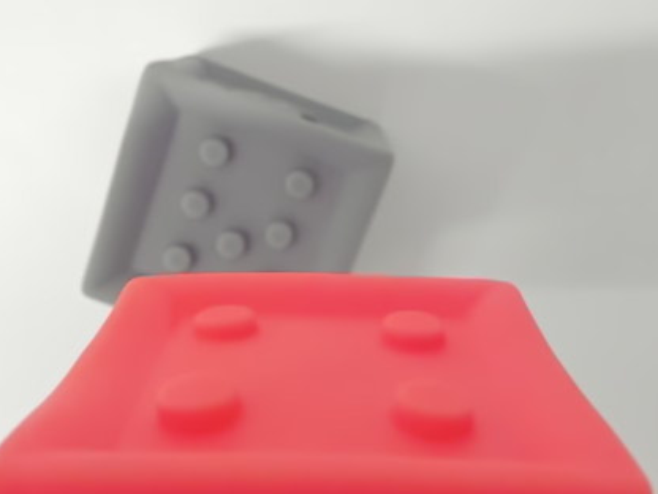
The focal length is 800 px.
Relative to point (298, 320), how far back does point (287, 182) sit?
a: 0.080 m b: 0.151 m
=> a
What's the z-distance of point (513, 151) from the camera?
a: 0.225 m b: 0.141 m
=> a
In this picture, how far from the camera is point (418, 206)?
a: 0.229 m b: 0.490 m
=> a
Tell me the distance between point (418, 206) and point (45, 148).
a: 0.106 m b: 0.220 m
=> a
